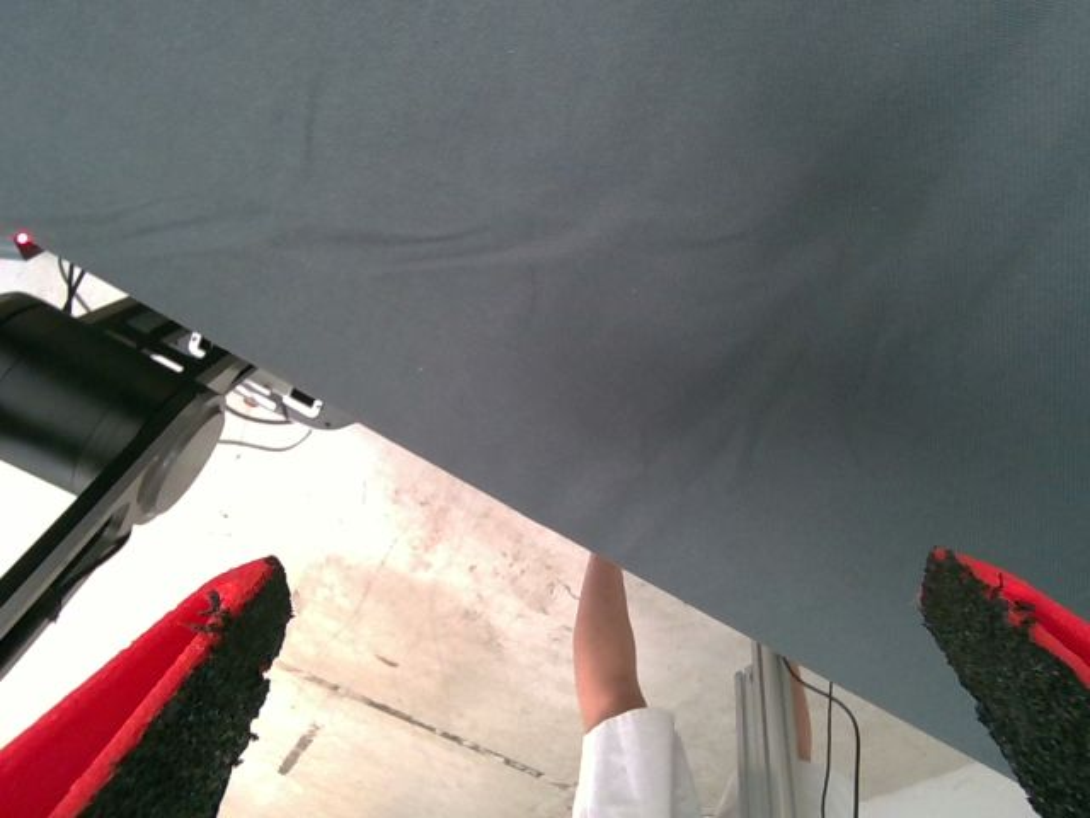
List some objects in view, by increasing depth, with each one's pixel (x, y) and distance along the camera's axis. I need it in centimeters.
- black cylindrical device: [74, 396], 46.7 cm
- metal pole: [767, 733], 93.7 cm

